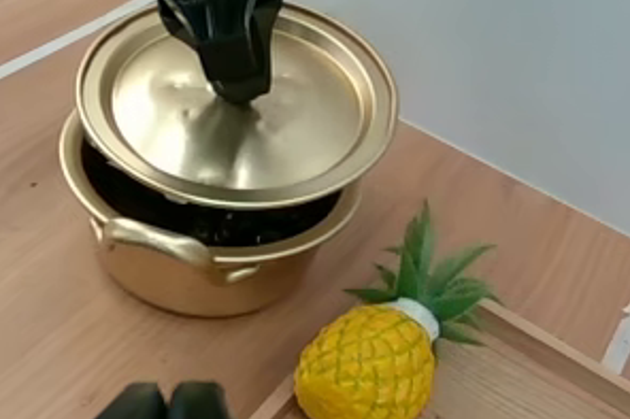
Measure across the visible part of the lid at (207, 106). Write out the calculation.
Real span: about 16.7 cm
Edge pixels: (79, 109), (396, 104)
Span in the image = sqrt((396 - 79)^2 + (109 - 104)^2) = 317 px
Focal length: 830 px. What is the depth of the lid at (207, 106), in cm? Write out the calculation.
Depth = focal length * real span / span in the image = 830 * 16.7 / 317 = 43.7 cm
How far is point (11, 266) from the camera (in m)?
0.46
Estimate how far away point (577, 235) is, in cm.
55.2
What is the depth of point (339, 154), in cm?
42.3
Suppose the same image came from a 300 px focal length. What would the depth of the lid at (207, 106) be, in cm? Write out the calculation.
Depth = focal length * real span / span in the image = 300 * 16.7 / 317 = 15.8 cm
